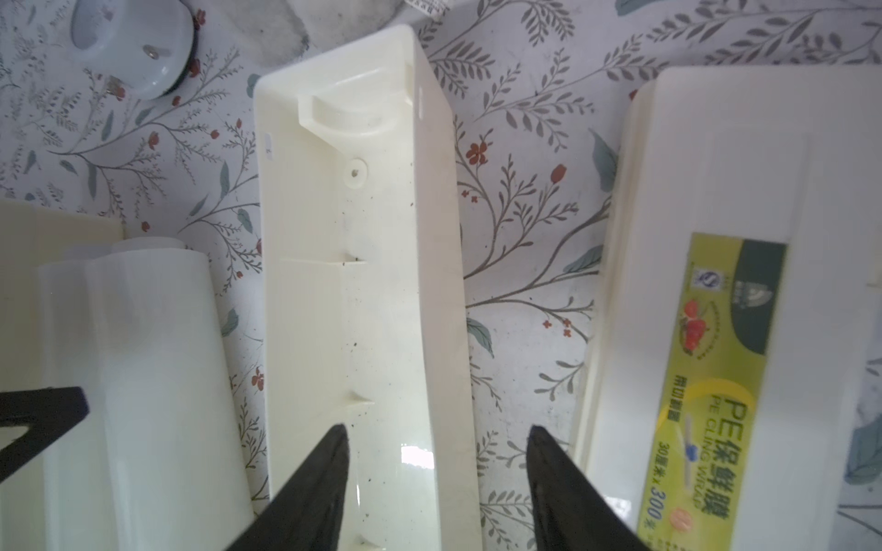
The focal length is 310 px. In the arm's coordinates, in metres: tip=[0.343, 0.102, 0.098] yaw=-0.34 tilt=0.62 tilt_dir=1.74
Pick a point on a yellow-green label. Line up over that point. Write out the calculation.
Yellow-green label: pixel (733, 268)
Spot straight below the gripper: (489, 376)
Error right in the image ≈ 0.100 m
Error up in the image ≈ 0.054 m
Image right, in the arm's axes = (cos(yaw), sin(yaw)) = (cos(-0.34), sin(-0.34)) = (0.943, -0.333)
Image up, in the arm's axes = (-sin(yaw), cos(yaw)) = (0.333, 0.943)
Move = error right × image right + error up × image up = 0.100 × (0.943, -0.333) + 0.054 × (0.333, 0.943) = (0.112, 0.018) m
New position = tip + move = (0.343, 0.102) + (0.112, 0.018) = (0.455, 0.120) m
Length of the move = √(0.112² + 0.018²) = 0.113 m
Already lined up (within 0.02 m)? 0.113 ≥ 0.02, so no
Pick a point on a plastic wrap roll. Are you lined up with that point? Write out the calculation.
Plastic wrap roll: pixel (179, 483)
Spot straight below the gripper: (489, 376)
Error right in the image ≈ -0.199 m
Error up in the image ≈ -0.074 m
Image right, in the arm's axes = (cos(yaw), sin(yaw)) = (cos(-0.34), sin(-0.34)) = (0.943, -0.333)
Image up, in the arm's axes = (-sin(yaw), cos(yaw)) = (0.333, 0.943)
Move = error right × image right + error up × image up = -0.199 × (0.943, -0.333) + (-0.074) × (0.333, 0.943) = (-0.212, -0.004) m
New position = tip + move = (0.343, 0.102) + (-0.212, -0.004) = (0.131, 0.098) m
Length of the move = √((-0.212)² + (-0.004)²) = 0.212 m
Lined up (within 0.02 m)? 0.212 ≥ 0.02, so no
